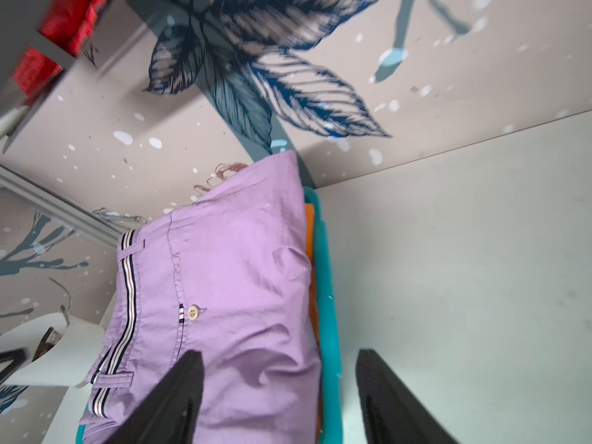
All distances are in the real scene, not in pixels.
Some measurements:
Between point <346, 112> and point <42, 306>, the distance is seventy-eight centimetres.
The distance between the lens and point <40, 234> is fifty-five centimetres.
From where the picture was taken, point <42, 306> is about fifty-five centimetres away.
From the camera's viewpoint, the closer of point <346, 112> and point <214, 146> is point <346, 112>.
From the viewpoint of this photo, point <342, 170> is forty-five centimetres away.
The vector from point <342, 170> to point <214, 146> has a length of twenty-three centimetres.
